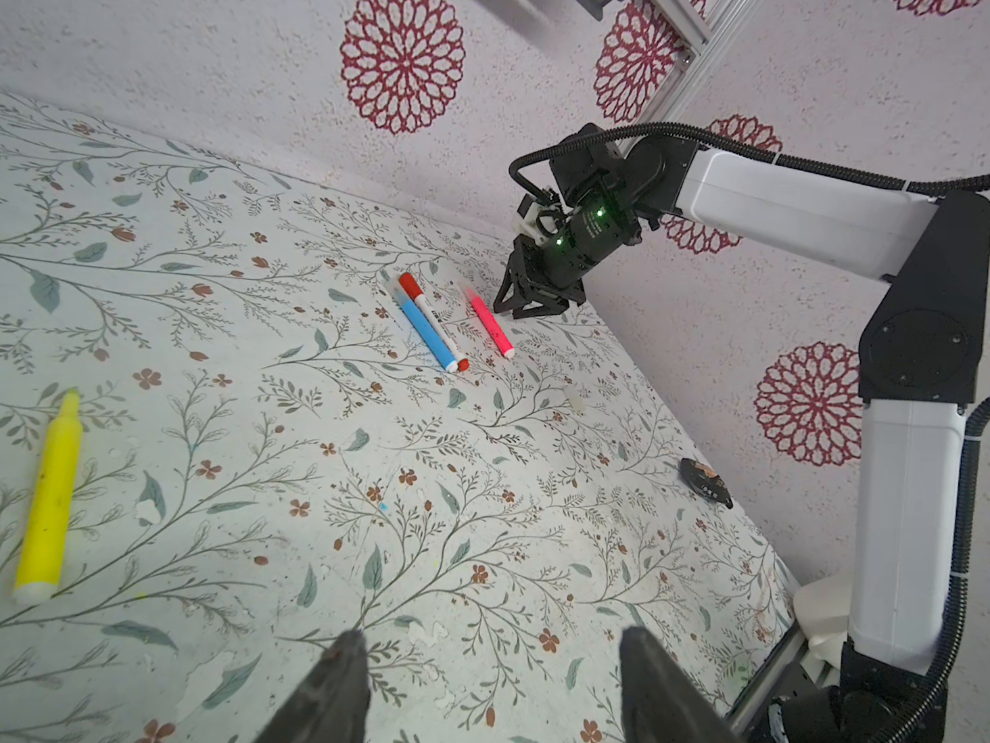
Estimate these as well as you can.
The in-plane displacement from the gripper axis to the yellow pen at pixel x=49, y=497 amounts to 23.2 cm left and 6.5 cm down.
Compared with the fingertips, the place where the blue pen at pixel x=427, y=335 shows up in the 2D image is higher.
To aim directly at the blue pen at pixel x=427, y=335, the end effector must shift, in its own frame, down.
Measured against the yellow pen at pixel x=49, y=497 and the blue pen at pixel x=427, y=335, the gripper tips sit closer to the yellow pen.
